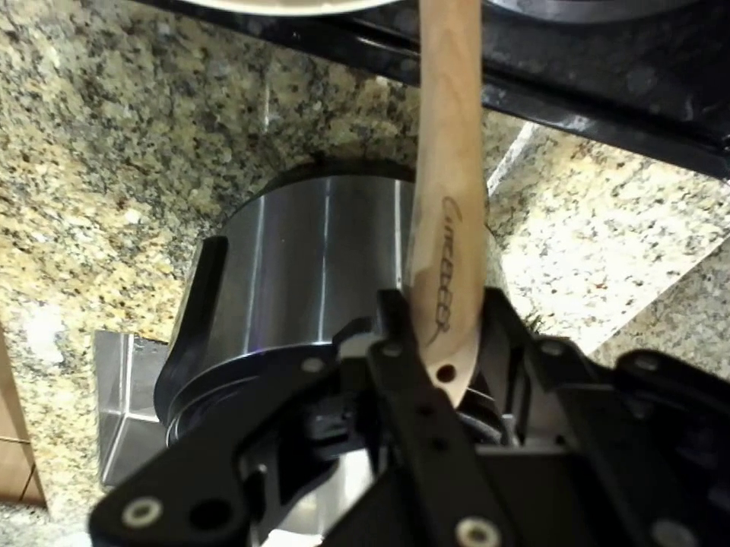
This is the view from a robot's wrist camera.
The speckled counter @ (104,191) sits 437 mm from the camera.
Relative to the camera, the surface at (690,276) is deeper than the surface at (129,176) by 75 mm.
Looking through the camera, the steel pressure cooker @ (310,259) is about 327 mm away.
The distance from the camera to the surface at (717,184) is 432 mm.
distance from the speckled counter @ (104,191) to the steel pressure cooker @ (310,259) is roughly 214 mm
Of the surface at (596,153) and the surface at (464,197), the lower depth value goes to the surface at (464,197).
